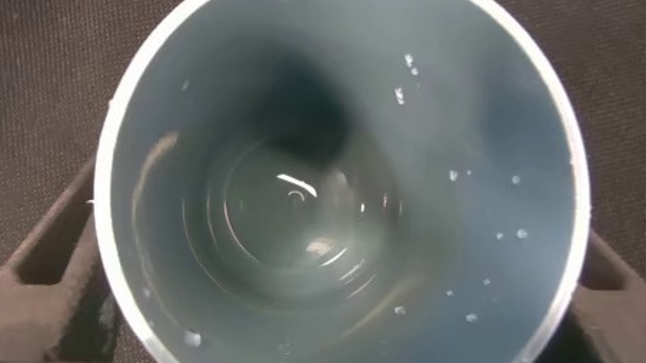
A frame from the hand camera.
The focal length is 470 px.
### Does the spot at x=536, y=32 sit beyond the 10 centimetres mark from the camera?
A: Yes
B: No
A

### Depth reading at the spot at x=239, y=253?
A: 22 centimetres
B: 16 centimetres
B

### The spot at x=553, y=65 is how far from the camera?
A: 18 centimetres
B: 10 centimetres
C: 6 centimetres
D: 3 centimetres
A

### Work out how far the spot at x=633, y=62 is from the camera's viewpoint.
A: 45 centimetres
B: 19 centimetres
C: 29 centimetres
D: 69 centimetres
B

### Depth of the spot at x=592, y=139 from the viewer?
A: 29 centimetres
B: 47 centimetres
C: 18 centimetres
C

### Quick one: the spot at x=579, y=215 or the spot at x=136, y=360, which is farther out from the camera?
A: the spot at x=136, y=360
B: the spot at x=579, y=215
A

